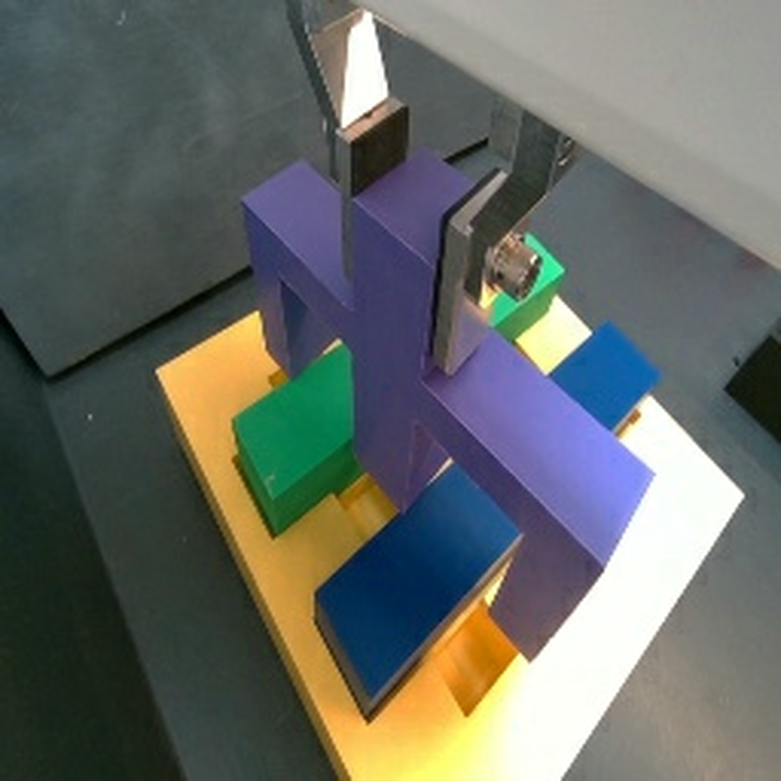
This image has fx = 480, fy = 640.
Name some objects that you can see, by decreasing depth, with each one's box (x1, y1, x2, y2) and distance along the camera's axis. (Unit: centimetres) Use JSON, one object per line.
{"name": "black block", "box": [726, 320, 781, 439], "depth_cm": 34.8}
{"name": "green block", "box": [491, 235, 564, 342], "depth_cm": 26.8}
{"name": "blue block", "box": [549, 323, 659, 430], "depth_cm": 24.8}
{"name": "green block", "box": [232, 348, 360, 534], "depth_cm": 21.0}
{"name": "yellow board", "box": [159, 299, 741, 781], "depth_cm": 19.5}
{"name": "blue block", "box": [314, 467, 522, 717], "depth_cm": 18.3}

